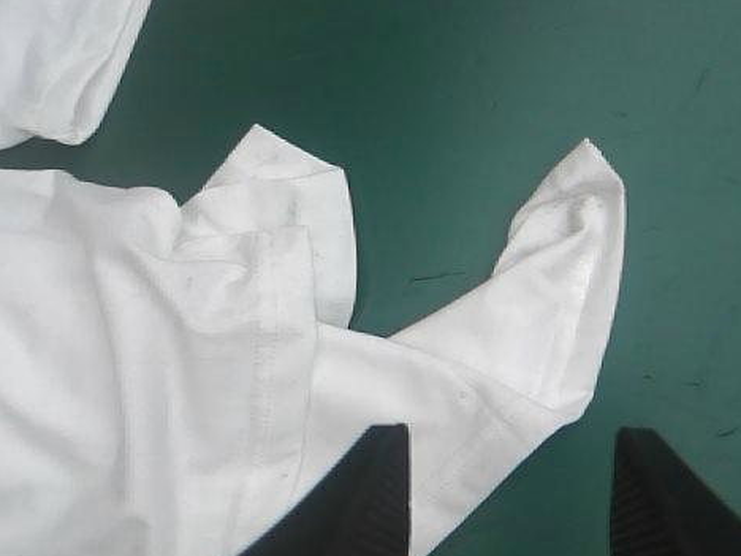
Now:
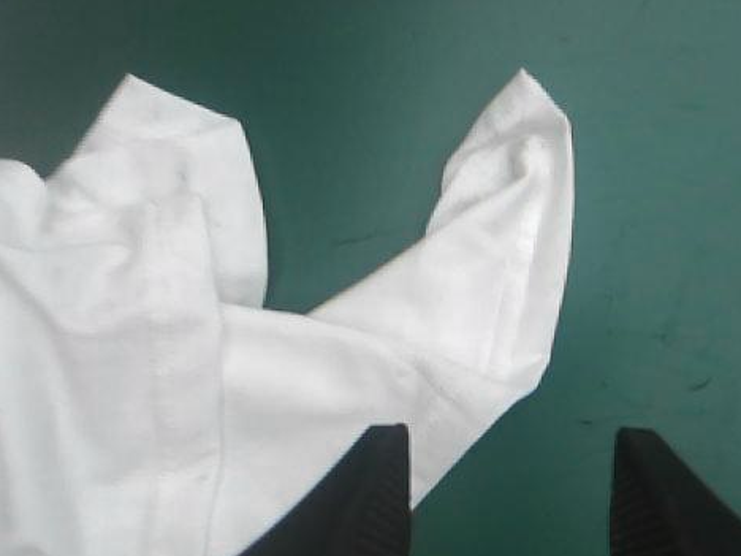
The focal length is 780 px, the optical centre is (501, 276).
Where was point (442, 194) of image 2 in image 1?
[509, 242]
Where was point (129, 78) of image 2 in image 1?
[255, 127]
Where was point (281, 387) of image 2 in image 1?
[358, 398]
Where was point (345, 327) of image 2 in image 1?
[418, 350]
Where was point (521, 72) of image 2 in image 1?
[585, 140]
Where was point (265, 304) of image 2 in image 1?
[351, 328]
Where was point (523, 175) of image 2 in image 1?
[580, 229]
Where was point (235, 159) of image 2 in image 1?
[336, 201]
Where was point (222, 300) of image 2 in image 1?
[317, 318]
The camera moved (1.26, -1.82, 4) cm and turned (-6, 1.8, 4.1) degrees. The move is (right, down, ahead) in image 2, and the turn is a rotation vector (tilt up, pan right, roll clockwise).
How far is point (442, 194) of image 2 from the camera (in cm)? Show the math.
In image 1: (509, 242)
Lens distortion: small
With the camera's turn undone = (509, 242) rotated by (6, -1.8, -4.1) degrees = (479, 160)
Parallax in x = 479 − 442 = 37 px
Pixels from centre = 479 − 501 = -22 px
Depth = (focal length × move right − pixels from centre × move ahead) / parallax = (780 × 1.26 − (-22) × 4) / 37 = (982.8 − (-88)) / 37 = 1070.8 / 37 = 28.9 cm
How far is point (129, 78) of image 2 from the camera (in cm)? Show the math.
In image 1: (255, 127)
Lens distortion: small
With the camera's turn undone = (255, 127) rotated by (6, -1.8, -4.1) degrees = (208, 58)
Parallax in x = 208 − 129 = 79 px
Pixels from centre = 208 − 501 = -293 px
Depth = (focal length × move right − pixels from centre × move ahead) / parallax = (780 × 1.26 − (-293) × 4) / 79 = (982.8 − (-1172)) / 79 = 2154.8 / 79 = 27.3 cm
